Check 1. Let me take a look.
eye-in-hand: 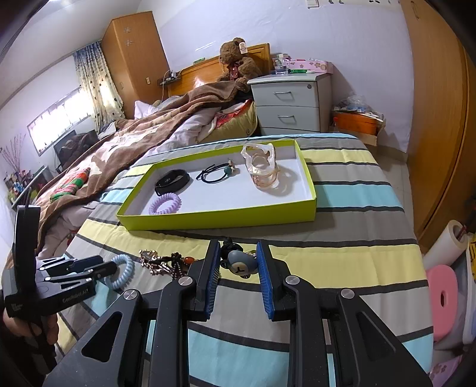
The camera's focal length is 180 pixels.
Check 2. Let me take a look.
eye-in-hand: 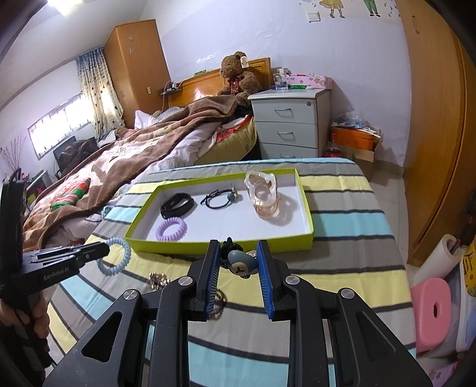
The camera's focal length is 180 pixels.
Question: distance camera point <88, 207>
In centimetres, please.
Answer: 56 cm

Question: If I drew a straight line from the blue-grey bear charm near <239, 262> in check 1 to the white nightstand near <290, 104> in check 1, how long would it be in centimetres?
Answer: 97 cm

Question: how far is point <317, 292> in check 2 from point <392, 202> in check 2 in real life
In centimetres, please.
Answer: 118 cm

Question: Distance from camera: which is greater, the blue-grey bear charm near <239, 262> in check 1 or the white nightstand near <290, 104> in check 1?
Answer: the white nightstand

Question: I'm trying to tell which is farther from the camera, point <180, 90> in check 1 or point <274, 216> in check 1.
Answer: point <180, 90> in check 1

